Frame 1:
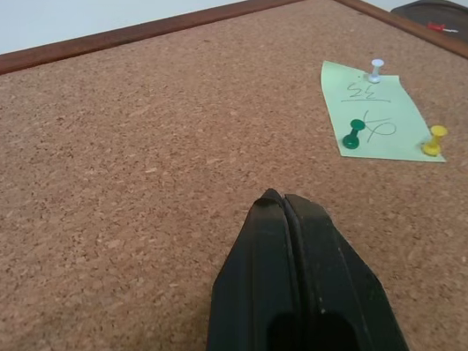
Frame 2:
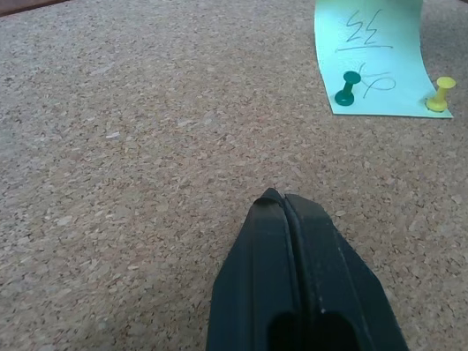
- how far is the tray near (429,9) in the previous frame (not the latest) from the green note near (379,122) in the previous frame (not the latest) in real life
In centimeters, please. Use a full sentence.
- Going straight from the green note near (379,122) in the previous frame (not the latest) to the tray near (429,9) in the previous frame (not the latest) covers 19.2 centimetres.
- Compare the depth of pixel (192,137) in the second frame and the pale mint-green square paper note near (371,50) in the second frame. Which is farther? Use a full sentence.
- When pixel (192,137) in the second frame and the pale mint-green square paper note near (371,50) in the second frame are compared by camera distance, the farther is the pale mint-green square paper note near (371,50) in the second frame.
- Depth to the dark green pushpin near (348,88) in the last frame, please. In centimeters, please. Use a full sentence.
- The camera depth at the dark green pushpin near (348,88) in the last frame is 13.6 centimetres.
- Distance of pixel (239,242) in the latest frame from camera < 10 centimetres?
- Yes.
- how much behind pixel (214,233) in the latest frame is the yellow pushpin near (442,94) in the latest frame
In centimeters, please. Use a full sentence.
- Subtracting the depth of pixel (214,233) in the latest frame from that of the yellow pushpin near (442,94) in the latest frame gives 3.4 centimetres.
